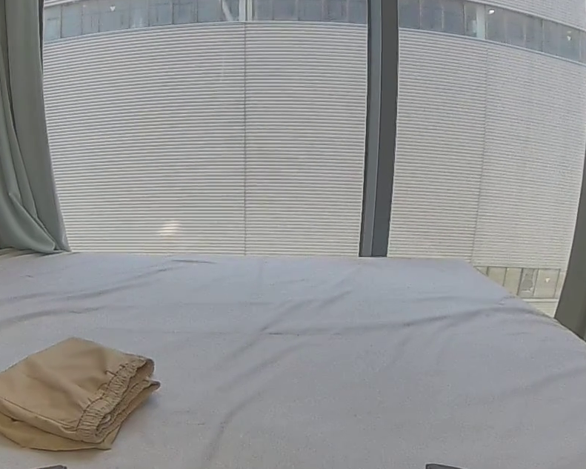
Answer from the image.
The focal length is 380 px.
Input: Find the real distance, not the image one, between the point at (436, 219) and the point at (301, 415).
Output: Approx. 119 centimetres
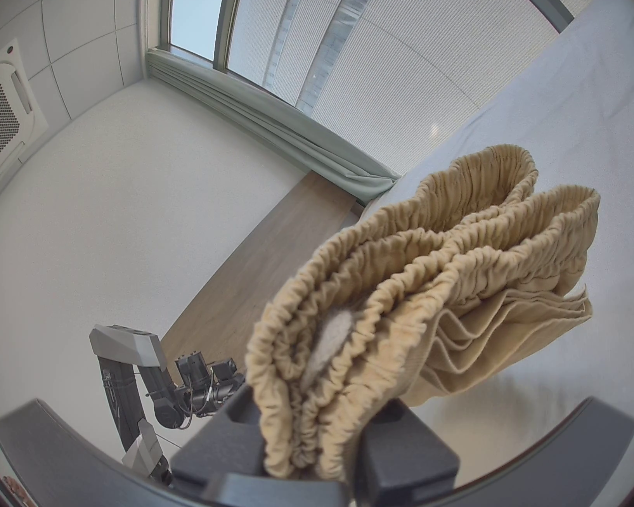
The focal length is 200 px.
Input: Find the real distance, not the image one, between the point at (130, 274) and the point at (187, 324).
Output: Approx. 40 centimetres
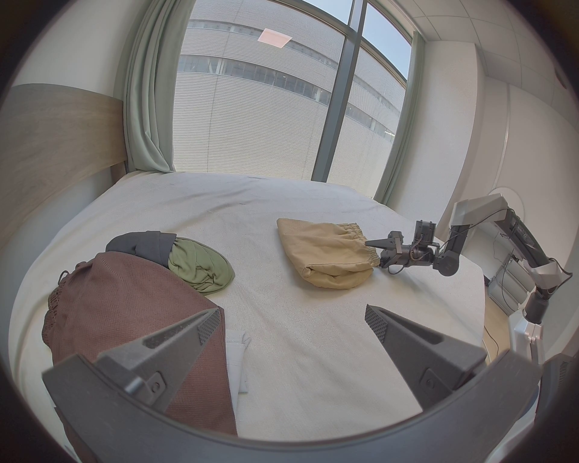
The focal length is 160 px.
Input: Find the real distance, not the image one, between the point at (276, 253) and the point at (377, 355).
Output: Approx. 30 centimetres
